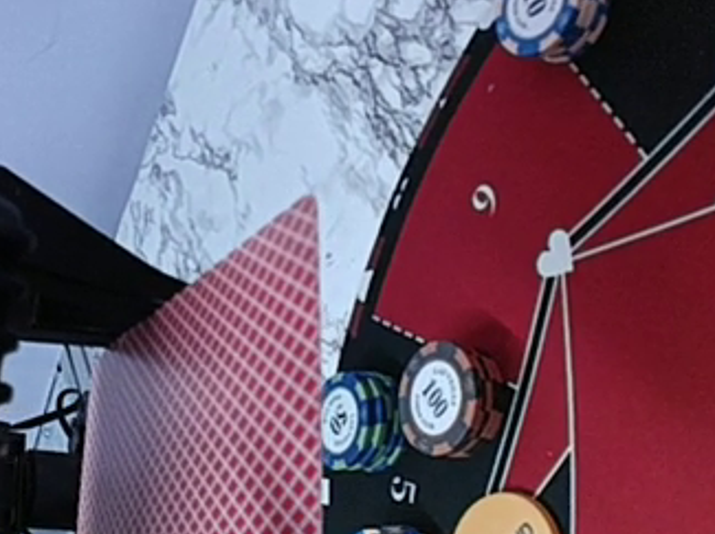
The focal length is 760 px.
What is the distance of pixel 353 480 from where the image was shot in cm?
31.7

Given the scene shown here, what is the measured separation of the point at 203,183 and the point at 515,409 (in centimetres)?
31.4

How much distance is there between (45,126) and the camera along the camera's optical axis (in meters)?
0.612

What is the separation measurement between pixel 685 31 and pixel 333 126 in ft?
0.667

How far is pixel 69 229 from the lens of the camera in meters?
0.148

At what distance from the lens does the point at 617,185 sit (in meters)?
0.235

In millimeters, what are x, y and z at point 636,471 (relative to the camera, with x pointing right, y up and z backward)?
(84, -61, -212)

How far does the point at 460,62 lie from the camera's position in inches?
12.06

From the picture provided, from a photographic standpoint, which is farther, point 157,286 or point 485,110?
point 485,110

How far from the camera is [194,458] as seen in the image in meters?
0.129

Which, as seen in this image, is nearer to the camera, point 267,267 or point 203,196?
point 267,267

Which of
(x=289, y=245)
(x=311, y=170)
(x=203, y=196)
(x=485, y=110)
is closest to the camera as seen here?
(x=289, y=245)

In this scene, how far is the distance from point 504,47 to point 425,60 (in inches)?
2.03

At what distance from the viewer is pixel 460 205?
0.295m

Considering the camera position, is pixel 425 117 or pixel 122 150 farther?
pixel 122 150

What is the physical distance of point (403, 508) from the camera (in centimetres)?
28.9

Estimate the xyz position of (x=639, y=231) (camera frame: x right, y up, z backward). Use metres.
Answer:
(0.088, 0.009, -0.226)

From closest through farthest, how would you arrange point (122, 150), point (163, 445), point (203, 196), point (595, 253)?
point (163, 445) → point (595, 253) → point (203, 196) → point (122, 150)

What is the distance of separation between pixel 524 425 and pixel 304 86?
0.779ft

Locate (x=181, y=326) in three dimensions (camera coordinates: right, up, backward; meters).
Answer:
(-0.034, -0.012, -0.146)

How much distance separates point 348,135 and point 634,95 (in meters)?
0.168

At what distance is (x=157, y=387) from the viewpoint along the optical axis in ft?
0.495

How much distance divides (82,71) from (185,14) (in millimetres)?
103
